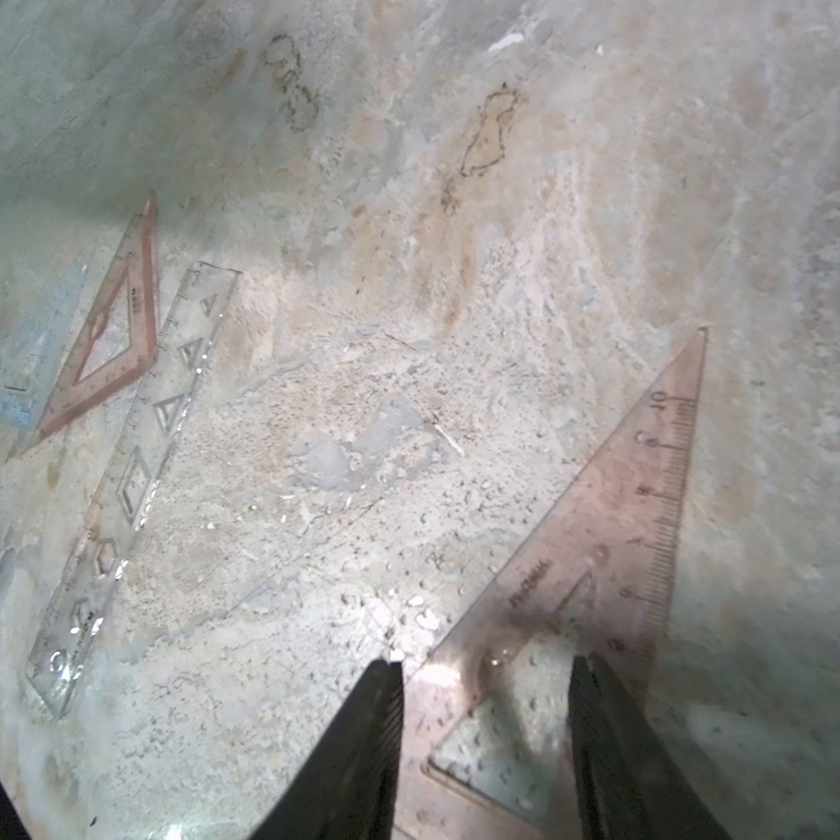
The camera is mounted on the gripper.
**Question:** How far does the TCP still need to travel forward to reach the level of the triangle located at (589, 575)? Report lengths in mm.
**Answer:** 15

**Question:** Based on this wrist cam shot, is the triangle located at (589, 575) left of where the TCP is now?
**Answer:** Nope.

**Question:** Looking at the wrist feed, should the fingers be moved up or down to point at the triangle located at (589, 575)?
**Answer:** up

